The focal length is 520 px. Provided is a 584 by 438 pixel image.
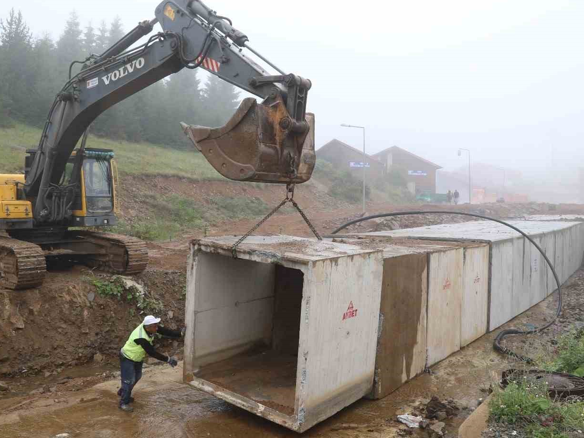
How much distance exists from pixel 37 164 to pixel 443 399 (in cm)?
852

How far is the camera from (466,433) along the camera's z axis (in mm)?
5123

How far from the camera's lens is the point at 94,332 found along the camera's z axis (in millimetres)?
9467

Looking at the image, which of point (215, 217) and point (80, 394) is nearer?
point (80, 394)

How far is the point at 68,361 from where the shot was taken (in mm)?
8850

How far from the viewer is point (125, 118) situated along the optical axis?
3552cm

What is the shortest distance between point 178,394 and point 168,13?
580 cm

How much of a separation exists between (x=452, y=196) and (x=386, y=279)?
4848 centimetres

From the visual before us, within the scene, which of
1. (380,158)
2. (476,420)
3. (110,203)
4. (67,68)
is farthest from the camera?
(380,158)

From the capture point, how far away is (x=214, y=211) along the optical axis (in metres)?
25.4

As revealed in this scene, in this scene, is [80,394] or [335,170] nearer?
[80,394]

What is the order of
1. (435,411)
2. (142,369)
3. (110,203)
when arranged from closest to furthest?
(435,411) → (142,369) → (110,203)

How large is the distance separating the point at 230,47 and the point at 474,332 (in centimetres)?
709

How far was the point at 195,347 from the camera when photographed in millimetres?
6883

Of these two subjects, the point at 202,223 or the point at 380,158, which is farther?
the point at 380,158

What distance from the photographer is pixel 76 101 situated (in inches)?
372

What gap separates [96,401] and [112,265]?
415 centimetres

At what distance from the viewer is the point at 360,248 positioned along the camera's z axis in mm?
6873

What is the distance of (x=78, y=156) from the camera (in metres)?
10.3

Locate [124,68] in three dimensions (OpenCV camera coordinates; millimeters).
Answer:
(-2869, -2584, 8689)

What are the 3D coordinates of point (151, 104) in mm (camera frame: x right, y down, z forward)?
(-10676, -8714, 38738)

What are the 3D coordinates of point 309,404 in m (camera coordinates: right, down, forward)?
(0.19, 2.06, 5.82)

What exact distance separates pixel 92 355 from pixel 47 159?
387cm
